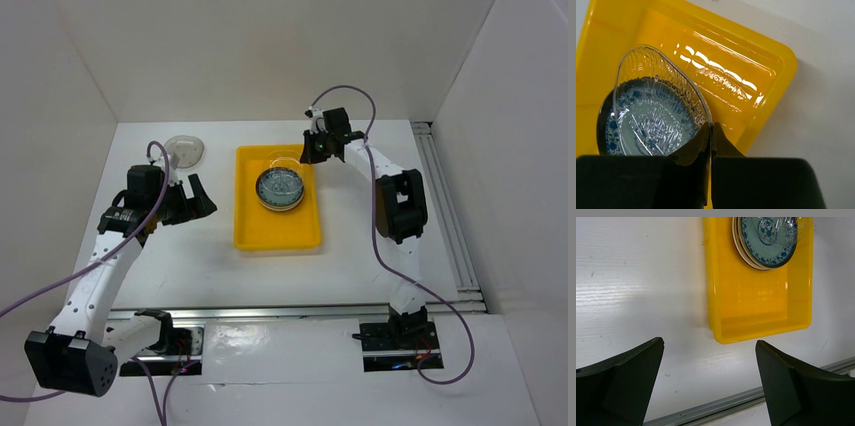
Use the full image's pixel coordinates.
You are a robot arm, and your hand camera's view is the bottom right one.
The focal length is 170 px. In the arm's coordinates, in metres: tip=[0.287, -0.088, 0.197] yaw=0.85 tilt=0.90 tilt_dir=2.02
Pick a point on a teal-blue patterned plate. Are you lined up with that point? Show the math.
Teal-blue patterned plate: at (764, 244)
Going straight down, the gripper lands at: (668, 324)
Gap right in the picture ≈ 0.185 m
Gap up in the picture ≈ 0.160 m
Picture right, in the arm's axes = (cos(yaw), sin(yaw)) = (cos(0.85), sin(0.85)) = (0.660, 0.751)
Picture up, in the arm's axes = (-sin(yaw), cos(yaw)) = (-0.751, 0.660)
Move = gap right * picture right + gap up * picture up = 0.185 * (0.660, 0.751) + 0.160 * (-0.751, 0.660) = (0.002, 0.245) m
Goal = tip + move = (0.287, -0.088) + (0.002, 0.245) = (0.289, 0.157) m
Length of the move = sqrt(0.002^2 + 0.245^2) = 0.245 m
Lined up (within 0.02 m)? 0.245 >= 0.02, so no
